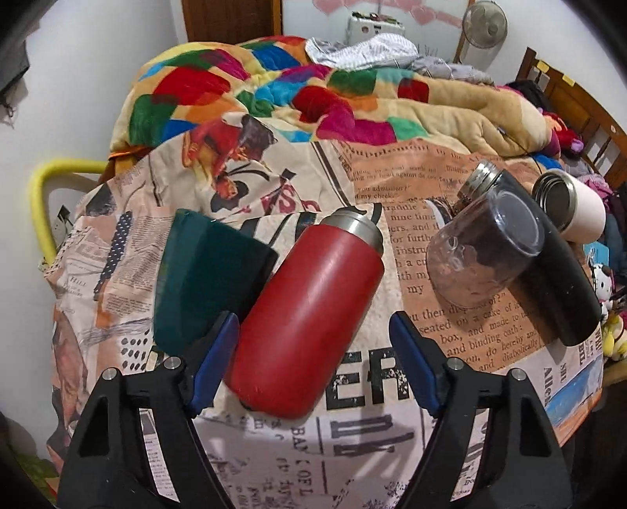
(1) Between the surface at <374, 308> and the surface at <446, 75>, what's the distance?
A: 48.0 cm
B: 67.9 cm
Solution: B
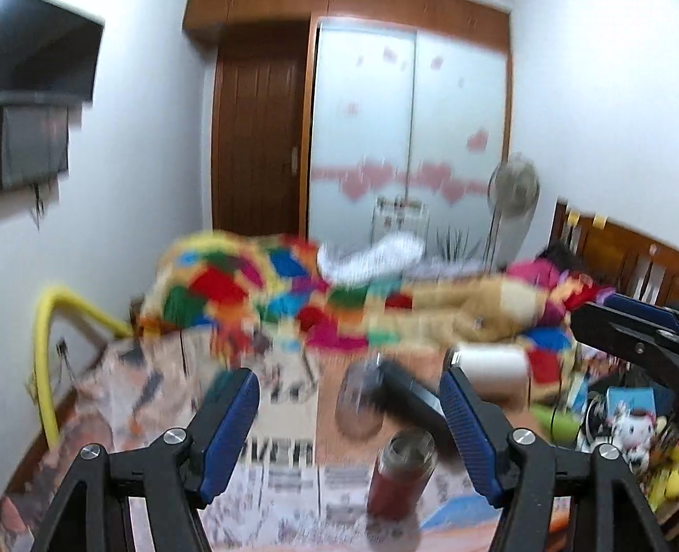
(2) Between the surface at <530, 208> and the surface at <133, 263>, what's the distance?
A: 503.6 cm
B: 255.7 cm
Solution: B
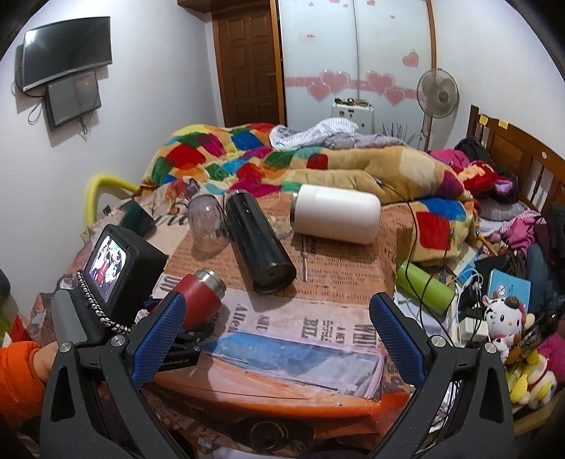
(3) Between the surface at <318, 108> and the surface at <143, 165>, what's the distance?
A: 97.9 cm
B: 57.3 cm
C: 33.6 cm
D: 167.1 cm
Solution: D
